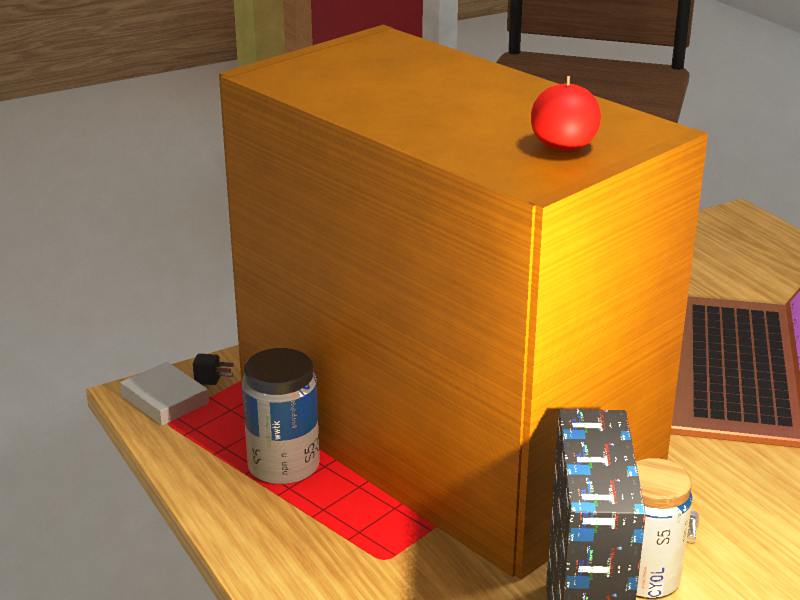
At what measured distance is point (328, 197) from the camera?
1.301 m

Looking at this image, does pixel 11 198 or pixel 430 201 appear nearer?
pixel 430 201

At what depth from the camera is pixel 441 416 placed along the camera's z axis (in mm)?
1289

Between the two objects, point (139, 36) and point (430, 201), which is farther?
point (139, 36)

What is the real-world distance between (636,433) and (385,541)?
28.1 cm

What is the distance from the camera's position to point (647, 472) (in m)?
1.239

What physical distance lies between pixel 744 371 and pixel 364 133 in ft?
2.074

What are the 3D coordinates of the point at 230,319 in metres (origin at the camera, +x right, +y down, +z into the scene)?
(-0.378, 0.043, 2.916)

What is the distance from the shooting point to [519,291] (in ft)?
3.747

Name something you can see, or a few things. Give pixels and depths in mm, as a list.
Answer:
- laptop (740, 372): 1598 mm
- box (164, 393): 1540 mm

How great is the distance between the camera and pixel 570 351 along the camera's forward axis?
47.31 inches

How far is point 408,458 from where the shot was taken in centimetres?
135.6

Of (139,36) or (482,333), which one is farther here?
(139,36)

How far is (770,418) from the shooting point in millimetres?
1511

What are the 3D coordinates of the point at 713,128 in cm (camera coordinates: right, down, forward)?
(92.9, -50.8, 387.8)

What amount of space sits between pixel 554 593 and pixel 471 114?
46.1 cm

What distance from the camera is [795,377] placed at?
1587mm

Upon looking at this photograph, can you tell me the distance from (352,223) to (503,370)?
0.717 ft
